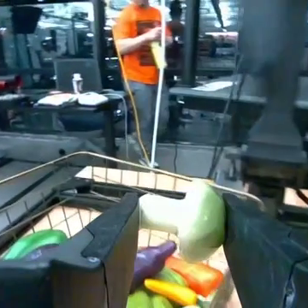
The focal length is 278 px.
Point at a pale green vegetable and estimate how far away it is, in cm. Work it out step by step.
Position in the image: (191, 221)
Edge pixels: (178, 199), (194, 261)
Size in pixels = sqrt((194 - 178)**2 + (261 - 199)**2) = 64 px
Actual size ~ 2.3 cm
Depth = focal length * actual size / size in pixels = 278 * 2.3 / 64 = 10.0 cm
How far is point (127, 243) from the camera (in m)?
0.077
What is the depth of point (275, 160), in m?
0.370
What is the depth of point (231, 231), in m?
0.093
